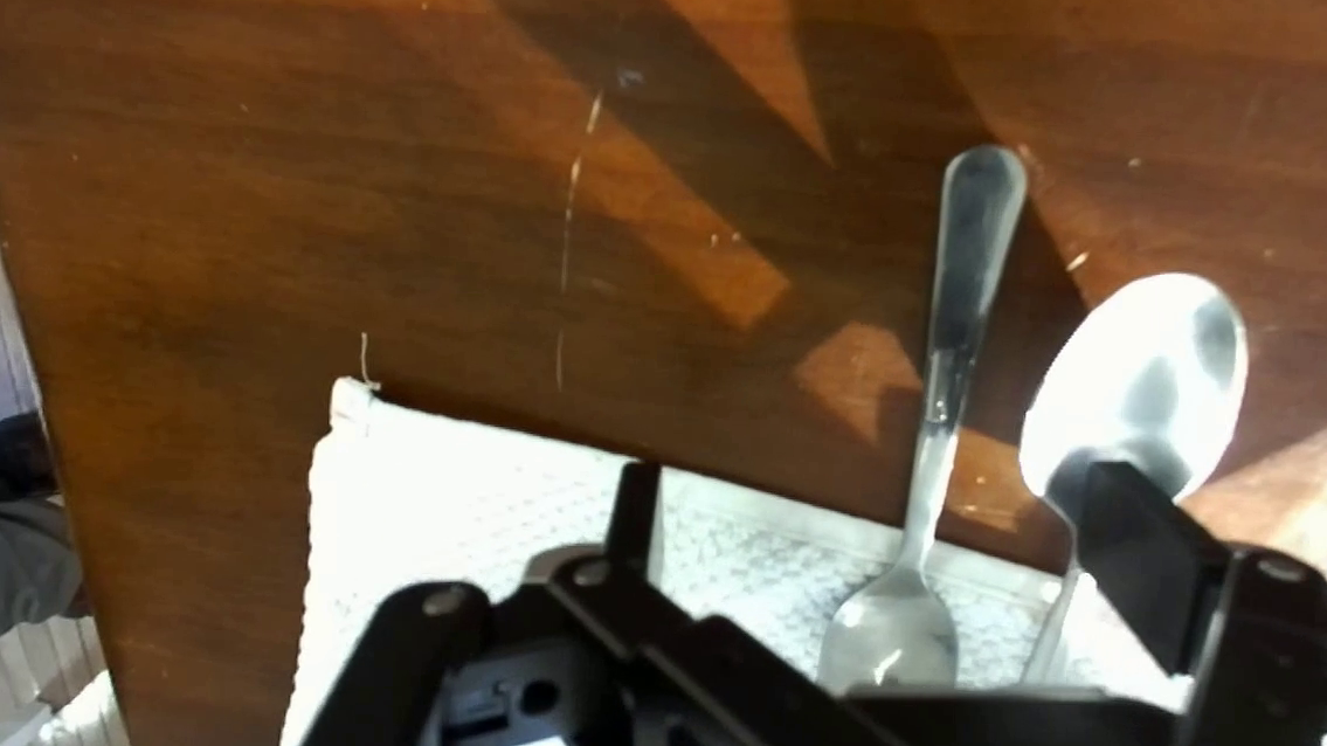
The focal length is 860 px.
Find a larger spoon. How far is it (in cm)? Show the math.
Location: (1138, 378)
Edge pixels: (1044, 500), (1236, 308)
Size in the image = √((1236 - 1044)² + (500 - 308)²) = 272 px
Physical size ≈ 4.7 cm
Depth = focal length · physical size / size in the image = 860 · 4.7 / 272 = 14.9 cm
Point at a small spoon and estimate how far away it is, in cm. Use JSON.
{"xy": [944, 409], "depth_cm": 16.9}
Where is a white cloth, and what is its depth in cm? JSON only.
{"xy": [454, 479], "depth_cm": 18.9}
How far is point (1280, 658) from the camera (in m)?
0.092
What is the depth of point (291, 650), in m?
0.228
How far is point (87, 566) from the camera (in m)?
0.226
